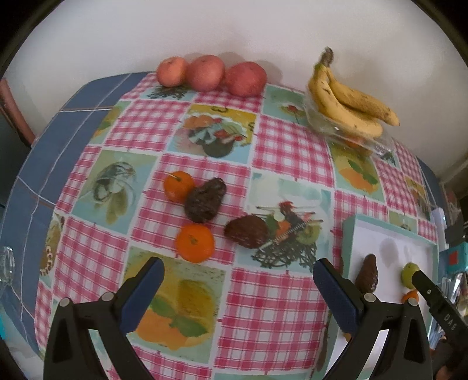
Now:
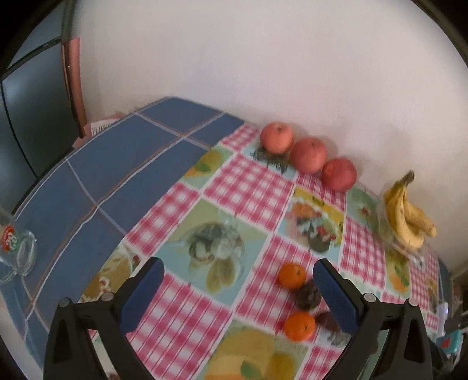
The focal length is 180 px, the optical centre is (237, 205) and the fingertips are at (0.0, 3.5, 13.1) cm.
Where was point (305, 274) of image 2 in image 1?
[193, 180]
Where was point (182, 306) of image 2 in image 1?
[92, 246]
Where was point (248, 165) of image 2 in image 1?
[144, 105]
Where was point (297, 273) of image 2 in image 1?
[176, 179]
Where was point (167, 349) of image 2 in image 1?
[90, 291]
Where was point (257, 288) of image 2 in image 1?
[149, 210]
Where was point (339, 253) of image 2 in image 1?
[249, 152]
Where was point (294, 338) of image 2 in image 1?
[192, 258]
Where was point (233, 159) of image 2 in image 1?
[130, 107]
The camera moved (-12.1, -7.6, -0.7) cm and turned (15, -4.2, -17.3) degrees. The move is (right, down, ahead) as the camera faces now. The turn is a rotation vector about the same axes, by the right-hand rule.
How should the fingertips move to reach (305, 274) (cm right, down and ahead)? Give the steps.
In image 1: (193, 180)
Lens distortion: too large to triangulate
Depth by eye ≈ 20.5 cm
Right of the camera ≈ 8.6 cm
Down from the camera ≈ 8.6 cm
Offset = (right, down, depth) - fingertips = (8.6, 8.6, 20.5) - (0.0, 3.5, 13.1) = (8.6, 5.1, 7.4) cm
Between the fingers? no
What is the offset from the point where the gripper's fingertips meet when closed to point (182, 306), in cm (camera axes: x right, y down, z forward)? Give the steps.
In image 1: (92, 246)
Lens distortion: too large to triangulate
Depth by eye ≈ 17.8 cm
Right of the camera ≈ -6.3 cm
Down from the camera ≈ 11.7 cm
Offset = (right, down, depth) - fingertips = (-6.3, 11.7, 17.8) - (0.0, 3.5, 13.1) = (-6.3, 8.2, 4.7) cm
Between the fingers? no
